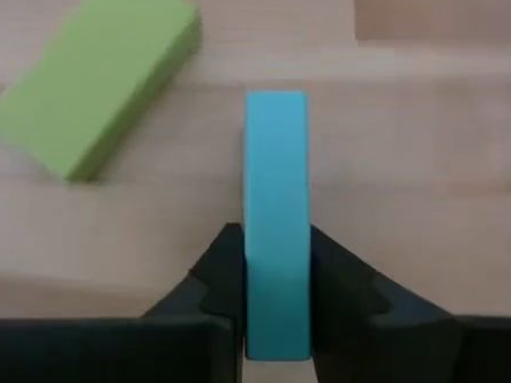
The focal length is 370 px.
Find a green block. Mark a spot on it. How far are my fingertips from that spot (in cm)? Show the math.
Where the fingertips would meet: pixel (266, 244), depth ≈ 11.0 cm
Green block: pixel (65, 113), depth ≈ 10.2 cm
Forward = object depth - fingertip depth = 10.2 - 11.0 = -0.8 cm
Right of the fingertips ≈ -5.6 cm
Down from the fingertips ≈ -3.7 cm
Straight-line distance = sqrt(forward^2 + right^2 + down^2) = sqrt((-0.8)^2 + (-5.6)^2 + (-3.7)^2) = 6.8 cm
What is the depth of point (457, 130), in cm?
12.2
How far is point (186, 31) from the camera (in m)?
0.106
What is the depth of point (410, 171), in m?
0.121
